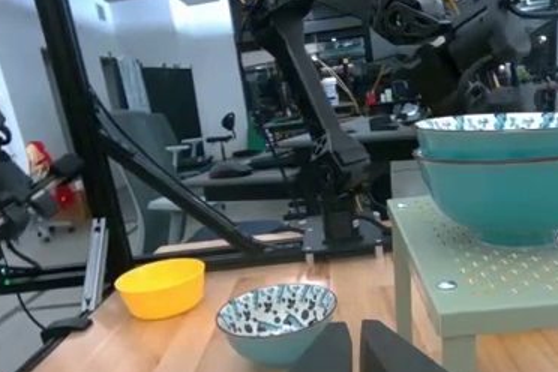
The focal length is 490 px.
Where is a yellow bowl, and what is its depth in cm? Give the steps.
Pixel: (161, 287)
Opposite edges: (122, 297), (203, 281)
Size in the image = sqrt((203 - 122)^2 + (297 - 281)^2) = 83 px
True size: about 10.3 cm
Distance from the camera = focal length * true size / size in the image = 490 * 10.3 / 83 = 60.8 cm
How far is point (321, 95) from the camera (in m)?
0.734
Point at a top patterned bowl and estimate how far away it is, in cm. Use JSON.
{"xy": [501, 137], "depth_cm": 23.1}
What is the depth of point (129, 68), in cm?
541.7
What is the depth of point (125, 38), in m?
5.390
